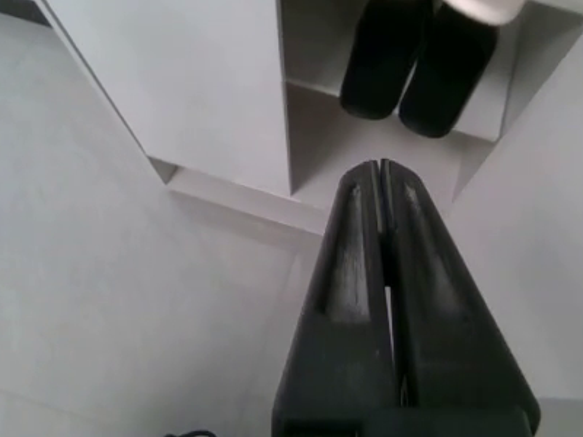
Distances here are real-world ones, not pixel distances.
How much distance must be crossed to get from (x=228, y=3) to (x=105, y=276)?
79.8cm

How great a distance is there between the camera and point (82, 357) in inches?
39.35

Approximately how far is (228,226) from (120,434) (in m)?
0.44

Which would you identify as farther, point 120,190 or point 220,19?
point 120,190

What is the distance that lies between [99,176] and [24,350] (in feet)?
1.30

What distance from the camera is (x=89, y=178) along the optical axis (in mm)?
1159

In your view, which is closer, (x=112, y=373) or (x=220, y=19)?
(x=220, y=19)

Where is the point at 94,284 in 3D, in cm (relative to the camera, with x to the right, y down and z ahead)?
(-41.0, 13.8, 105.4)

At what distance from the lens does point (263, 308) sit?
99.8cm

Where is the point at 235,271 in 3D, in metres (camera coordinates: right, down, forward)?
(-0.115, 0.111, 1.029)

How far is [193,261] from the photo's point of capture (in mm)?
1051

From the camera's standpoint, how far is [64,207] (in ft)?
3.73

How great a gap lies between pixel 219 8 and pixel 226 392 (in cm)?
74.7

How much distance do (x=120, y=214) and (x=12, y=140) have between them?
35.6 cm

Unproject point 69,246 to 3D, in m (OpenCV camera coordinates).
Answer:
(-0.478, 0.060, 1.094)

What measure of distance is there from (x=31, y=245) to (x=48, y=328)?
197 mm

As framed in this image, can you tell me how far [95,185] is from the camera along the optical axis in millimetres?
1150

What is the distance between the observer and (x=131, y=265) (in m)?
1.06

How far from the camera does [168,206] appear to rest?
43.80 inches

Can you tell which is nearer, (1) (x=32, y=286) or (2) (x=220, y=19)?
(2) (x=220, y=19)

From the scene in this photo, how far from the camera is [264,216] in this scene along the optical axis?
3.431 ft
